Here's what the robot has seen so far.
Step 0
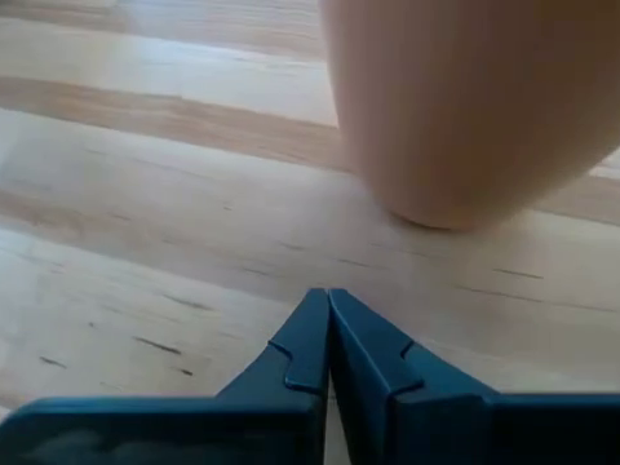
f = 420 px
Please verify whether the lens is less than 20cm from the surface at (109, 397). yes
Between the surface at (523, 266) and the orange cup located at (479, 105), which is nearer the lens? the orange cup located at (479, 105)
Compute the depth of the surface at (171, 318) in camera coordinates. 11.4cm
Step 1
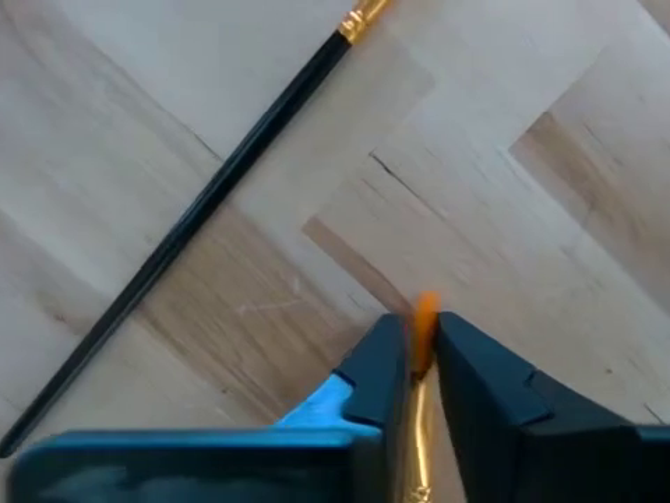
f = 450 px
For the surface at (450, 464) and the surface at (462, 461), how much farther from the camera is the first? 2.5cm
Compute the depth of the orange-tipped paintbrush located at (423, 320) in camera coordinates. 10.1cm
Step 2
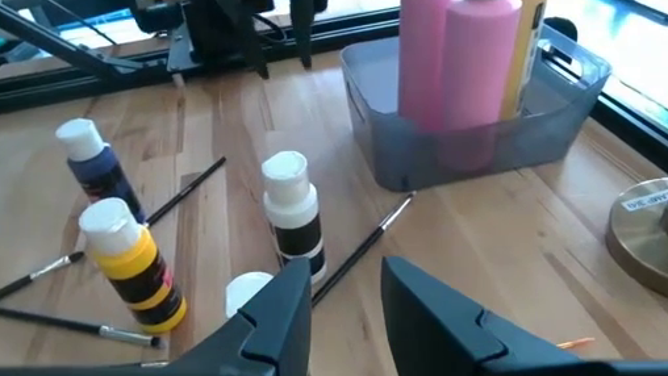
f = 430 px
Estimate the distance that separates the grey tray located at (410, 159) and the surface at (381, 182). 3.7cm
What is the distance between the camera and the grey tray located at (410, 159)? 34.4cm
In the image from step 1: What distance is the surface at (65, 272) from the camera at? 10.4cm
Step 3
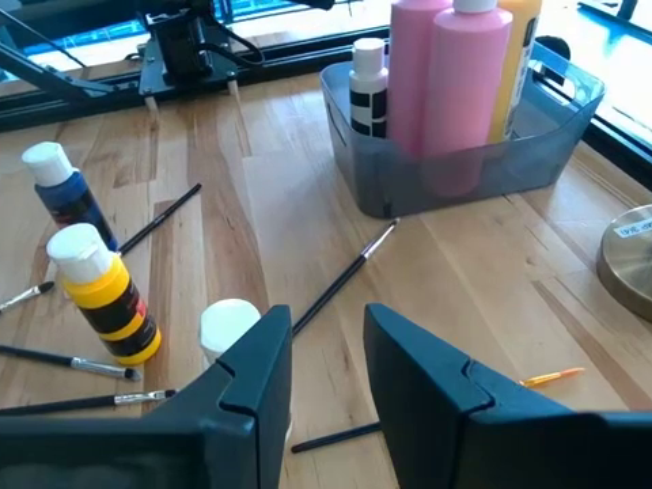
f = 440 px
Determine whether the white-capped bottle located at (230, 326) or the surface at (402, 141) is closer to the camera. the white-capped bottle located at (230, 326)
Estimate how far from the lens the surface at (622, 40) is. 255.0cm
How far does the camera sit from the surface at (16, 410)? 25.7cm
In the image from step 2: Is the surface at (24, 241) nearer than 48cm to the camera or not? yes
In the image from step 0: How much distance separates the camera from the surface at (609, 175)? 12.4cm
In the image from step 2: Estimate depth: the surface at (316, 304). 29.0cm
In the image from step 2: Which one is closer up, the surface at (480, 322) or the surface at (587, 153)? the surface at (480, 322)
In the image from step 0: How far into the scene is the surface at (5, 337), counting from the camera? 11.5cm
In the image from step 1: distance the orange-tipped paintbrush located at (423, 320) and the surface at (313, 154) 4.4cm
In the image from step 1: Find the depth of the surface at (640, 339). 9.9cm
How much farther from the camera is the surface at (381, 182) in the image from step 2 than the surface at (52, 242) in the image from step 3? 15.0cm
